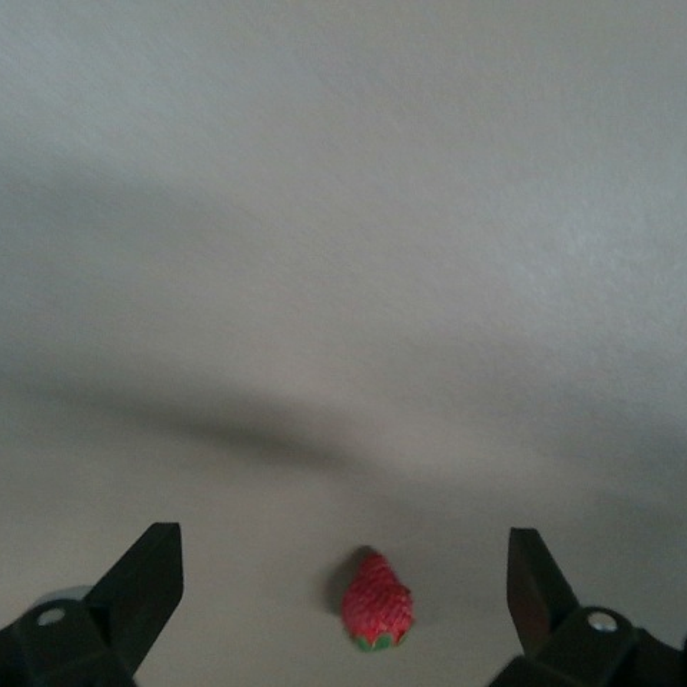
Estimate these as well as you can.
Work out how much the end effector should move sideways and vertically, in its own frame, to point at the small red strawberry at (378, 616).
Right by 0.9 cm, down by 5.7 cm
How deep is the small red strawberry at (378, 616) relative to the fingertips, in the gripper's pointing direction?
About 6.6 cm
